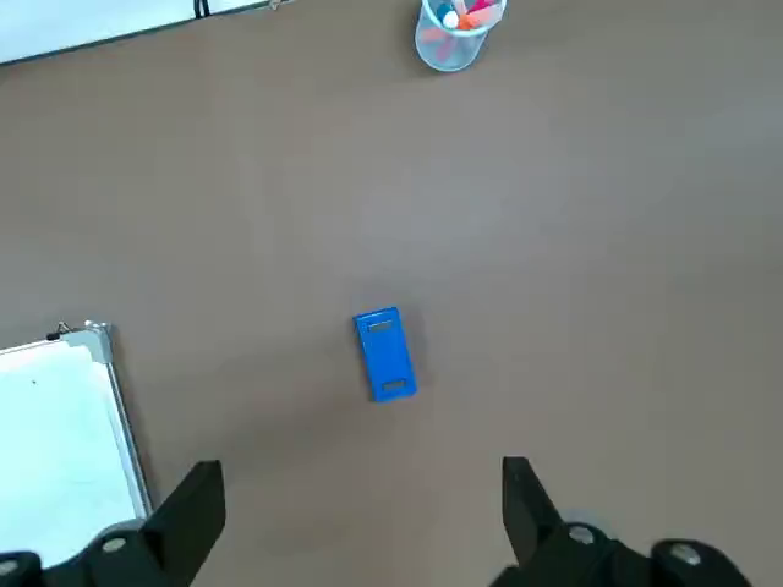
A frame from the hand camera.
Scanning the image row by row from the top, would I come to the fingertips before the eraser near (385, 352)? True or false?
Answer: false
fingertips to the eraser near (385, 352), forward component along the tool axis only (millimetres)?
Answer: 404 mm
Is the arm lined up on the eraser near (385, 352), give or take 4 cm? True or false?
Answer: false
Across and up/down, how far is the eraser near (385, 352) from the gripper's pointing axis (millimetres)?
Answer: 1 mm left, then 60 mm down
